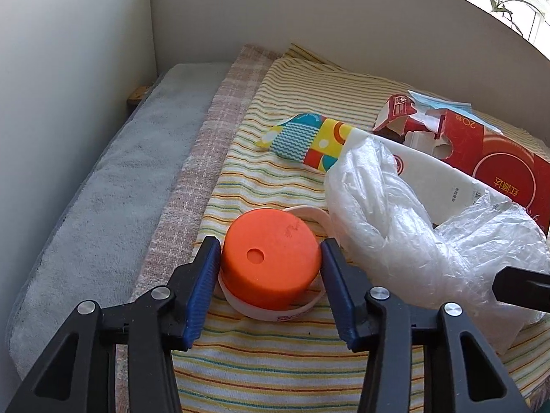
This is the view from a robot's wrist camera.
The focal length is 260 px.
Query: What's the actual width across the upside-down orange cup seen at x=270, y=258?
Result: Around 4.2 centimeters, I'd say.
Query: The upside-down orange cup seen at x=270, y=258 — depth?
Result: The camera is 10.6 centimeters from the upside-down orange cup seen at x=270, y=258.
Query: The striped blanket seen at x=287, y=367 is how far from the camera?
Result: It's 9.4 centimeters away.
